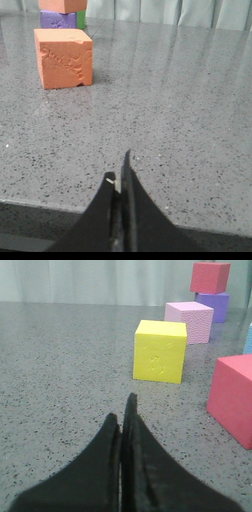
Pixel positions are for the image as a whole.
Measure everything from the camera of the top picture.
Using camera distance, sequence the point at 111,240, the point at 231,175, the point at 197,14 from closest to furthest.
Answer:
1. the point at 111,240
2. the point at 231,175
3. the point at 197,14

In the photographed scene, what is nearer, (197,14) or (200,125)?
(200,125)

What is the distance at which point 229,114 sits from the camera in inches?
12.07

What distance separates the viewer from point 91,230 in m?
0.071

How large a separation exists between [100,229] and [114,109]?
22.8cm

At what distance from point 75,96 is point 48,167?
12.5cm

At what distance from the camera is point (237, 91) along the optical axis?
0.364 metres

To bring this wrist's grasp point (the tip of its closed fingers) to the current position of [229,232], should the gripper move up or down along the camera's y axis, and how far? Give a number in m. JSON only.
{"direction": "down", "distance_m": 0.040}

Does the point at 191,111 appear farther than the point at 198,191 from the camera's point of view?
Yes

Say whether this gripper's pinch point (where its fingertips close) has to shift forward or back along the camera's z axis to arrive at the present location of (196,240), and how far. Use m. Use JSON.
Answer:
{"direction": "forward", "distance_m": 0.062}

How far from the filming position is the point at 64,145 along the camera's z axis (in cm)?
23.3

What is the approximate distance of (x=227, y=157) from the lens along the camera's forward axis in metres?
0.239

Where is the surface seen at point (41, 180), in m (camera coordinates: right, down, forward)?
(-0.065, 0.041, 0.196)

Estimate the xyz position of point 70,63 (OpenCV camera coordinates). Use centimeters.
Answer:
(-6.9, -7.7, 31.5)

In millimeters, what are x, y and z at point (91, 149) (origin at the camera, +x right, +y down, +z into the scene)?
(-31, 21, 232)

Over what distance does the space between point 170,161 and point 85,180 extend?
76mm

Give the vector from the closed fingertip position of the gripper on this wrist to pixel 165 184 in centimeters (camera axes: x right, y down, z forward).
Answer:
(3.2, 1.7, 8.6)

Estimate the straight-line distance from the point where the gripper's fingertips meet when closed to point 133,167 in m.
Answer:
0.100

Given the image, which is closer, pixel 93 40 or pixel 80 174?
pixel 80 174

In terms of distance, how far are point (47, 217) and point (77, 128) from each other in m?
0.097

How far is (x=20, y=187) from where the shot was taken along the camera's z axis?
18.9 centimetres

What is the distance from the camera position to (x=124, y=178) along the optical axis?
0.104 meters

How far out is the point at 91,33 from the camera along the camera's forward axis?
563 millimetres

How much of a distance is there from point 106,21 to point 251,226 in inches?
24.24

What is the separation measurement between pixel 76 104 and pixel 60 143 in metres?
0.075

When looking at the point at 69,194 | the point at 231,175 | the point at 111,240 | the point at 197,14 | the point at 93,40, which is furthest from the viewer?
the point at 197,14

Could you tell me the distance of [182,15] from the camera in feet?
2.275
